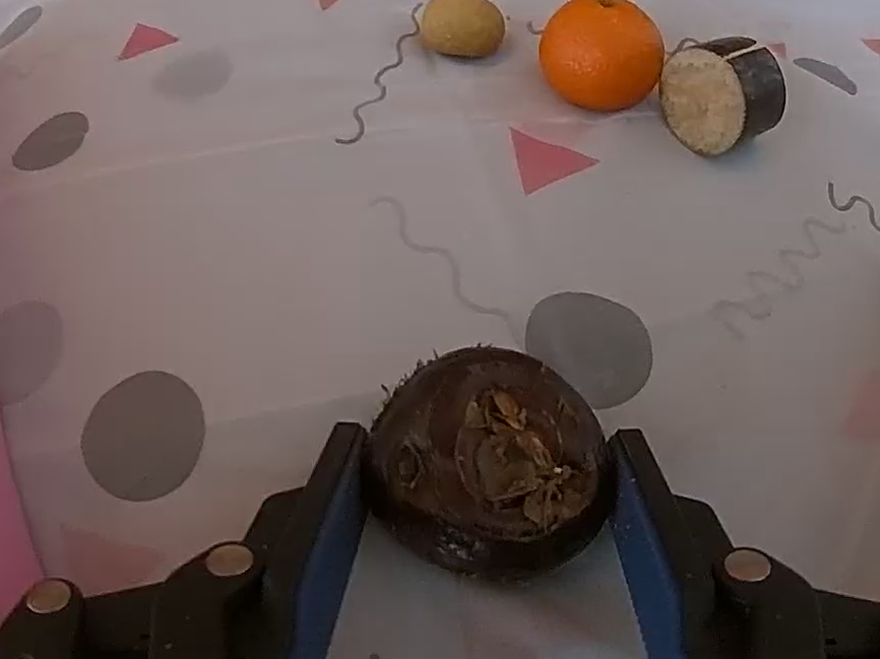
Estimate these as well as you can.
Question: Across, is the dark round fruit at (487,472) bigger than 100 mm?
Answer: No.

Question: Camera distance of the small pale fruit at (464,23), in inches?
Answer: The distance between the lens and the small pale fruit at (464,23) is 8.0 in.

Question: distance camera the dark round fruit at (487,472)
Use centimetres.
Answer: The distance from the camera to the dark round fruit at (487,472) is 10.3 cm.

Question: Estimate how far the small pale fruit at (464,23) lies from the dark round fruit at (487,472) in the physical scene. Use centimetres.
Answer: The real-world distance between the dark round fruit at (487,472) and the small pale fruit at (464,23) is approximately 15.7 cm.

